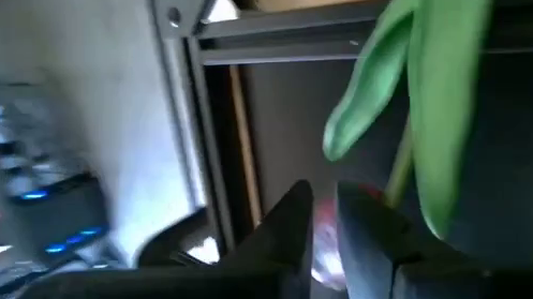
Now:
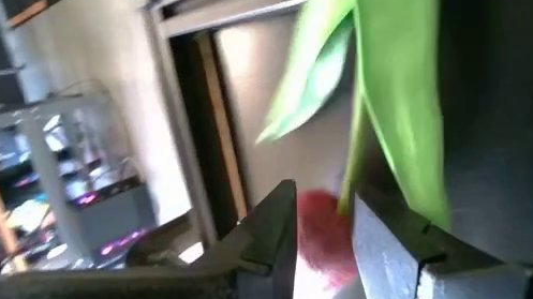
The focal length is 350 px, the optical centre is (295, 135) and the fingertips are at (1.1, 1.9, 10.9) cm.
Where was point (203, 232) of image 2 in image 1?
[221, 231]
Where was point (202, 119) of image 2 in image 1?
[228, 135]
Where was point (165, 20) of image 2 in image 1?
[203, 51]
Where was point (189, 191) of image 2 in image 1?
[207, 194]
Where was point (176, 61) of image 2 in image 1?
[209, 86]
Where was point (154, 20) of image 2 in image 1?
[192, 49]
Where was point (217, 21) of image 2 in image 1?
[260, 60]
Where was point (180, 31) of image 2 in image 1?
[218, 62]
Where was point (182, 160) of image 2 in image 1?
[206, 171]
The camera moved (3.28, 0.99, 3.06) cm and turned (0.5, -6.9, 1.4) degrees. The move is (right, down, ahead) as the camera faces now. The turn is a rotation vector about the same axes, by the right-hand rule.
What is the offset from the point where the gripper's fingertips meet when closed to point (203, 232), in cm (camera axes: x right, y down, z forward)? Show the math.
Same point in image 1: (221, 231)
Lens distortion: small
Without the rotation = (221, 231) rotated by (-0.5, 6.9, -1.4) degrees = (266, 234)
Disparity in x = 266 - 203 = 63 px
Pixels from centre = 266 - 295 = -29 px
Depth = (focal length * move right - pixels from centre * move ahead) / disparity = (350 * 3.28 - (-29) * 3.06) / 63 = (1148 - (-88.74)) / 63 = 1236.74 / 63 = 19.6 cm
Right of the camera = (x - centre x) * depth / focal length = (203 - 295) * 19.6 / 350 = -5.2 cm
Down from the camera = (y - centre y) * depth / focal length = (232 - 135) * 19.6 / 350 = 5.4 cm
From the fingertips = (right, down, depth) - fingertips = (-5.2, 5.4, 19.6) - (1.1, 1.9, 10.9) = (-6.3, 3.5, 8.7) cm
Between the fingers? no
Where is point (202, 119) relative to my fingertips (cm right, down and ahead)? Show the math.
Same point in image 1: (228, 135)
Lens distortion: small
Without the rotation = (228, 135) rotated by (-0.5, 6.9, -1.4) degrees = (271, 139)
Disparity in x = 271 - 202 = 69 px
Pixels from centre = 271 - 295 = -24 px
Depth = (focal length * move right - pixels from centre * move ahead) / disparity = (350 * 3.28 - (-24) * 3.06) / 69 = (1148 - (-73.44)) / 69 = 1221.44 / 69 = 17.7 cm
Right of the camera = (x - centre x) * depth / focal length = (202 - 295) * 17.7 / 350 = -4.7 cm
Down from the camera = (y - centre y) * depth / focal length = (119 - 135) * 17.7 / 350 = -0.8 cm
From the fingertips = (right, down, depth) - fingertips = (-4.7, -0.8, 17.7) - (1.1, 1.9, 10.9) = (-5.8, -2.7, 6.8) cm
Between the fingers? no
